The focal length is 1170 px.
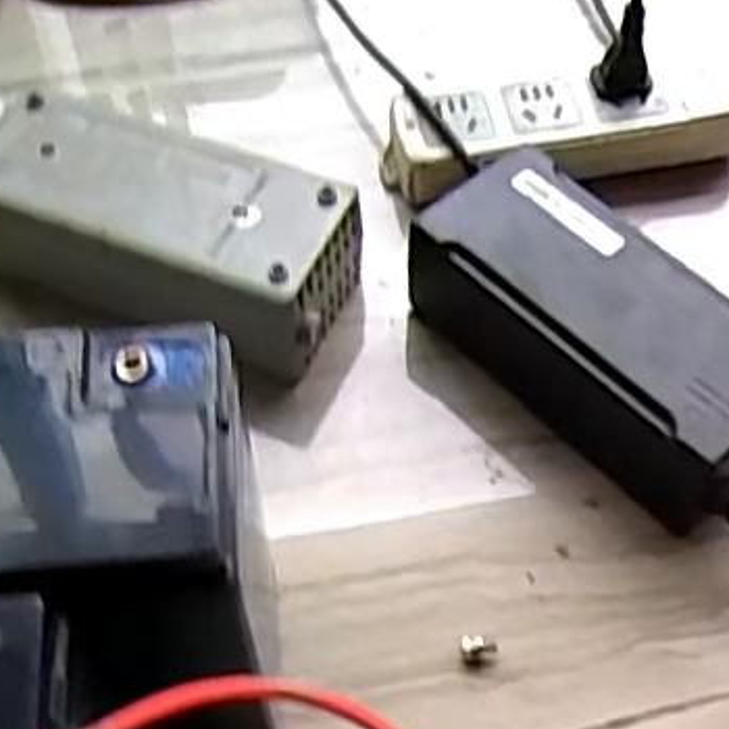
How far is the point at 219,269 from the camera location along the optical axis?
18.94 inches

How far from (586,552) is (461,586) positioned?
5.2cm

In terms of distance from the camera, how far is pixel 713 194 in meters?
0.573

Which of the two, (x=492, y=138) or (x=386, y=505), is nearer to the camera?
(x=386, y=505)

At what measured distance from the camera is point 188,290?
0.492 meters

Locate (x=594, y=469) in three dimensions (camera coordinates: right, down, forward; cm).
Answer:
(9.6, 4.4, 48.4)

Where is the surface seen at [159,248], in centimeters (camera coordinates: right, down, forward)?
(-8.5, -4.8, 49.0)

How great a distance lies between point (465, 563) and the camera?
0.465m

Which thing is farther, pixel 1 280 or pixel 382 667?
pixel 1 280

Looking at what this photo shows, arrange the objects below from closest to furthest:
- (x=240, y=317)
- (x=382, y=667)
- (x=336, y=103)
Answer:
(x=382, y=667)
(x=240, y=317)
(x=336, y=103)

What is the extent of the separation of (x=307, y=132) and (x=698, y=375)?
10.46 inches

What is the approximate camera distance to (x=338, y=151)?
2.014ft

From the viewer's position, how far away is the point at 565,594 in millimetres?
455

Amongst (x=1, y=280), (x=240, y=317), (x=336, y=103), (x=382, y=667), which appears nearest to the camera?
(x=382, y=667)

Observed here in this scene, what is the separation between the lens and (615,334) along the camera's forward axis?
452mm

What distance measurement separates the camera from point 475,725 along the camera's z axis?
1.399ft

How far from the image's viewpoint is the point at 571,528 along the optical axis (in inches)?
18.50

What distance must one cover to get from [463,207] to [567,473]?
0.392 ft

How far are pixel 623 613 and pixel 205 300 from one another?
21.2 centimetres

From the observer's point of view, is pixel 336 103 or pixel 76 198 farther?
pixel 336 103

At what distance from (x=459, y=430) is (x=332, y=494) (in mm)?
61

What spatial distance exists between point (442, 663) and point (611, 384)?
0.410ft

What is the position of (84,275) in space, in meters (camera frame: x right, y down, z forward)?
(-0.124, -0.039, 0.522)
